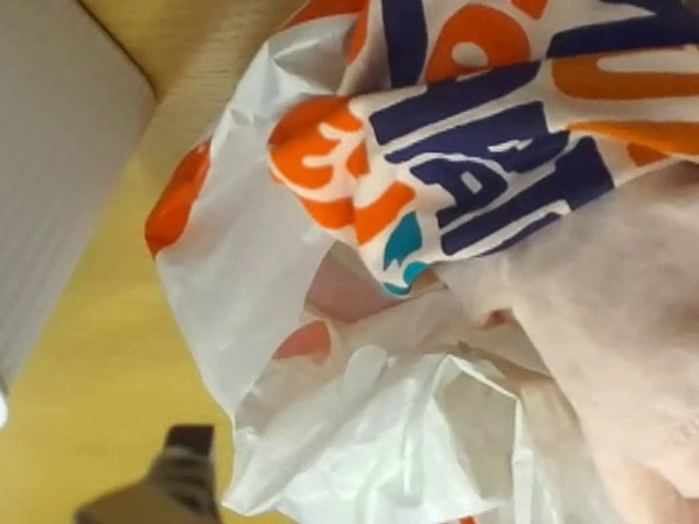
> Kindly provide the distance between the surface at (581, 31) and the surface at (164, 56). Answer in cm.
20.5
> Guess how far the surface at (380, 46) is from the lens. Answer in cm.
27.4
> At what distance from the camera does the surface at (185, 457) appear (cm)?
14.3
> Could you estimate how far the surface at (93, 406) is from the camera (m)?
0.645
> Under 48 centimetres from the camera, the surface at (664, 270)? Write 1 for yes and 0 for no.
1
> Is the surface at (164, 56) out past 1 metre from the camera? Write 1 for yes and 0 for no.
0
